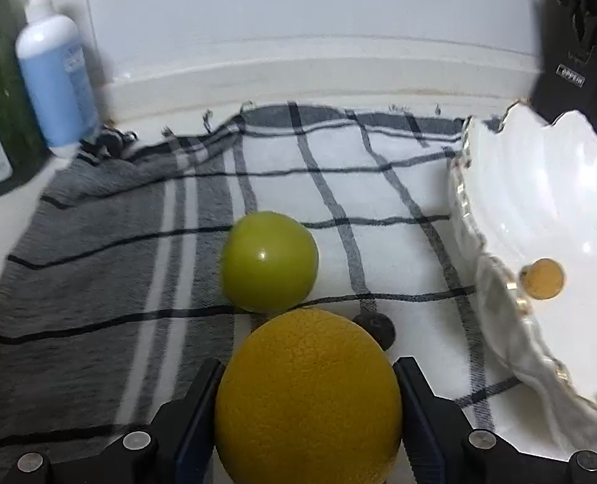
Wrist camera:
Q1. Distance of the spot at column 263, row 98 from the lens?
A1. 37.5 cm.

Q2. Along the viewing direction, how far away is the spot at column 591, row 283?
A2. 19.0 cm.

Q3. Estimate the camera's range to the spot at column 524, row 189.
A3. 22.2 cm.

